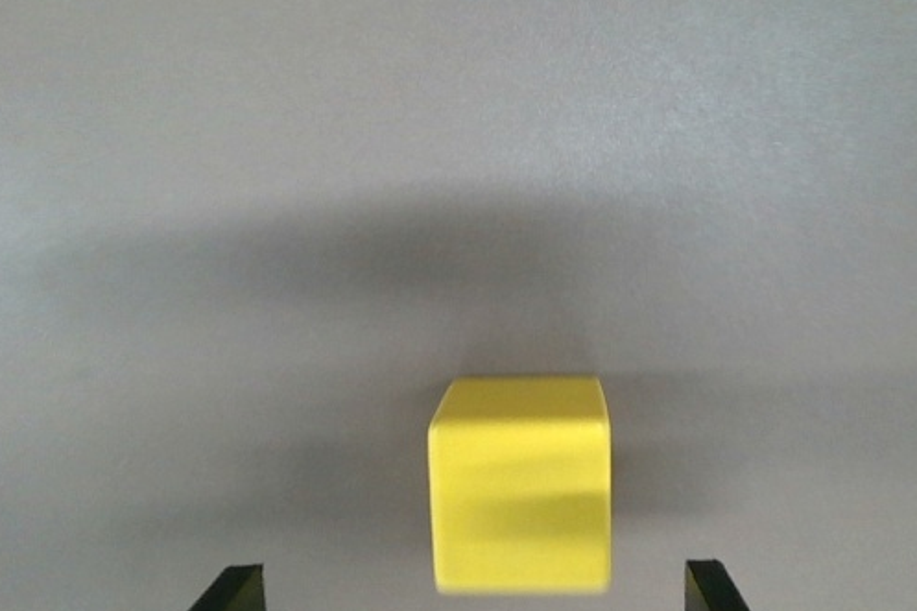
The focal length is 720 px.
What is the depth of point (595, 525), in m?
0.19
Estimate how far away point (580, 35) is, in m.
0.22
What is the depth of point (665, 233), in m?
0.23
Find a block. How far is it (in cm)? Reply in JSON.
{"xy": [523, 482], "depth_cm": 18.8}
